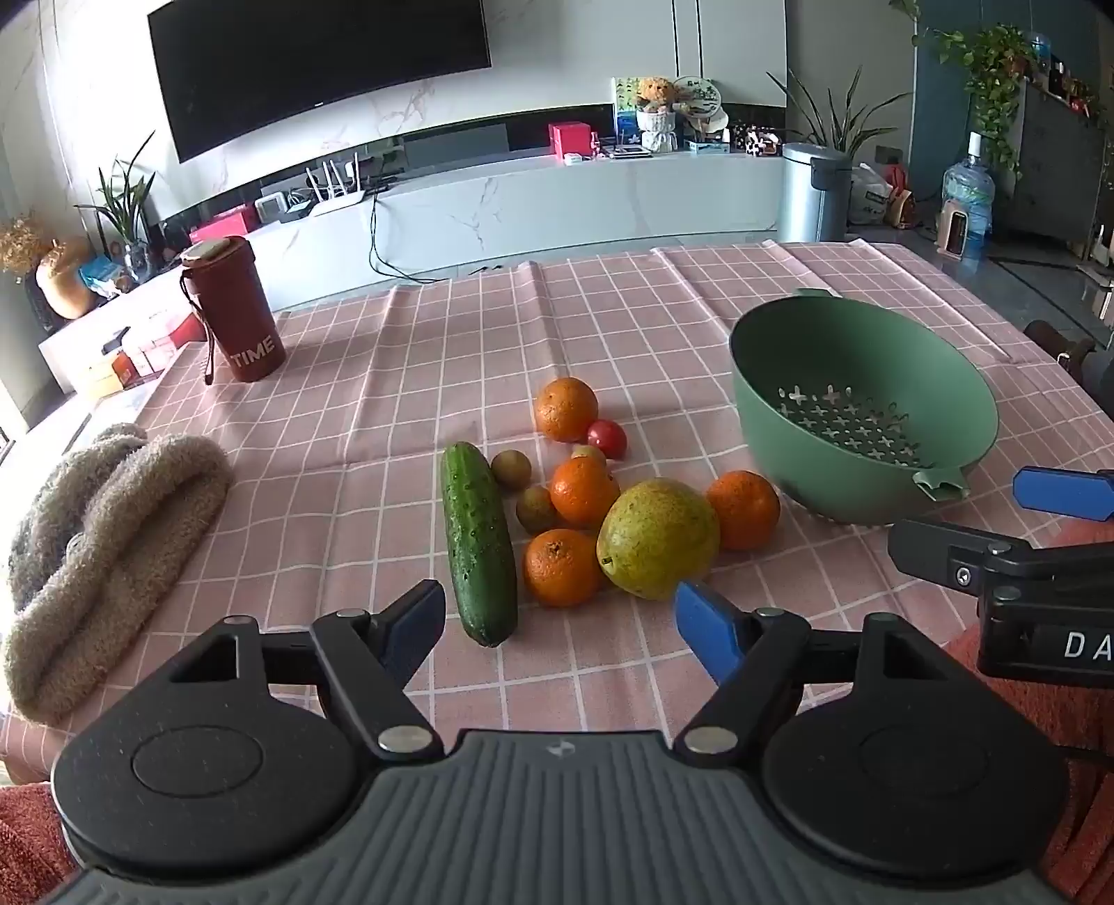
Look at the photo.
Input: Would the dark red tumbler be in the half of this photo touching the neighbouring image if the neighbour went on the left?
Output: yes
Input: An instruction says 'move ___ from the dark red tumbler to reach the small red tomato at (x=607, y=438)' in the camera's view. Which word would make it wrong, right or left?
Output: left
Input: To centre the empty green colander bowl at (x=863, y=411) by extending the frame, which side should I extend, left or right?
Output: right
